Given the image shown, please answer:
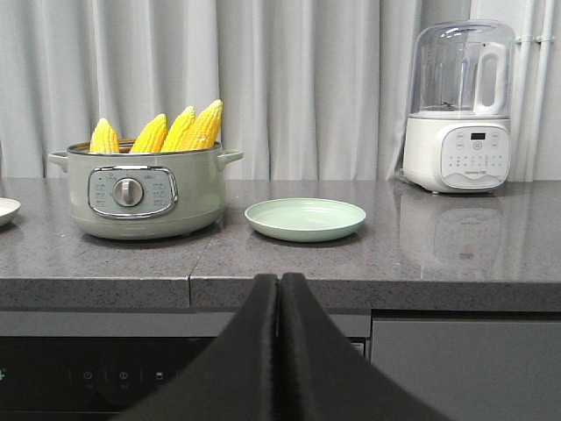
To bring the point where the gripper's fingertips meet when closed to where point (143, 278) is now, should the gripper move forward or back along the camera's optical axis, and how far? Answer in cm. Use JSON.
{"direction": "forward", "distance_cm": 41.7}

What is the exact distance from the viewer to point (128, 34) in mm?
1104

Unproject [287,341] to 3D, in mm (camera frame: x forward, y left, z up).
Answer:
(93, -1, -31)

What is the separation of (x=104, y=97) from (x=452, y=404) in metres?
1.01

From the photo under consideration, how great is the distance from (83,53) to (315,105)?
0.61 m

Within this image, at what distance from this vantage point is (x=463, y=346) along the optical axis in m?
0.56

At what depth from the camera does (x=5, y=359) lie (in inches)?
22.83

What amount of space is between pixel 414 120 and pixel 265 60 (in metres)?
0.39

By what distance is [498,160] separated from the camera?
36.77 inches

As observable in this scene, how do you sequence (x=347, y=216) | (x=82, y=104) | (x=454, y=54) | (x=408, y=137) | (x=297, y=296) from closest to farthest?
(x=297, y=296) < (x=347, y=216) < (x=454, y=54) < (x=408, y=137) < (x=82, y=104)

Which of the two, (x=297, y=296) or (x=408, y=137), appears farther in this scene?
(x=408, y=137)

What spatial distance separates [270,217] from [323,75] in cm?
50.8

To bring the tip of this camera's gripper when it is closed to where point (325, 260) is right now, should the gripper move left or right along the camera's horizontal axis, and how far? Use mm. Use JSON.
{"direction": "right", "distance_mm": 61}

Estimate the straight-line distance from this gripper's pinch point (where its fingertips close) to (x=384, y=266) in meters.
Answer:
0.48

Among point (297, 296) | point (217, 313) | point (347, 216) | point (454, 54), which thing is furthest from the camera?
point (454, 54)

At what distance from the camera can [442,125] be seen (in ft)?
3.06

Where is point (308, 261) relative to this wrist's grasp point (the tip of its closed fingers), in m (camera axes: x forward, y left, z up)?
(0.470, -0.037, -0.058)

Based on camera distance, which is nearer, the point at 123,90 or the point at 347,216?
the point at 347,216

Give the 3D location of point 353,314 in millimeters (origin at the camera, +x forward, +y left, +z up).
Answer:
(558, -93, -150)

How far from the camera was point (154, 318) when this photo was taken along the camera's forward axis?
56.1 cm

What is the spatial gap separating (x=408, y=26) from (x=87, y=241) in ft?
2.90

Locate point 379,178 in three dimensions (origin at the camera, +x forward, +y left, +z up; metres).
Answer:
(1.166, -0.266, 0.050)

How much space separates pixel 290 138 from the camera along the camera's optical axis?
3.778ft

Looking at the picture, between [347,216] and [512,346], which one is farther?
[347,216]

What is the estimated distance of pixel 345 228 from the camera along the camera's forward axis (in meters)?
0.65

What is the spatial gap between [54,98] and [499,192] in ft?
3.66

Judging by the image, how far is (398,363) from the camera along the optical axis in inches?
22.56
